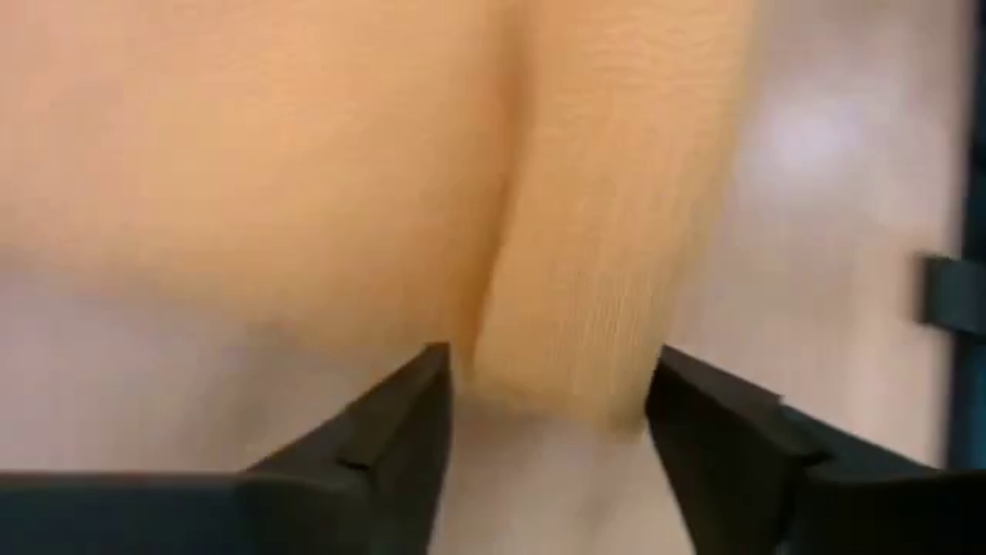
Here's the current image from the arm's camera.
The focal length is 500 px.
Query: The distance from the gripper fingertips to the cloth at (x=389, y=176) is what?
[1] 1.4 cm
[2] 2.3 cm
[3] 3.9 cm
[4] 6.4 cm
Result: 4
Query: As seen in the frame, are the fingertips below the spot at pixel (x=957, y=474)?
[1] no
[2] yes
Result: 1
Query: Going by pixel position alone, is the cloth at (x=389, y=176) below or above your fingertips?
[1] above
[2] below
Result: 1
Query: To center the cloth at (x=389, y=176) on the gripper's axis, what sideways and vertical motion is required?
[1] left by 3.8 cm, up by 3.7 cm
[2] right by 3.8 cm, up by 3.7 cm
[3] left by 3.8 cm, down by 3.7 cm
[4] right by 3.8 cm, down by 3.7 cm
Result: 1
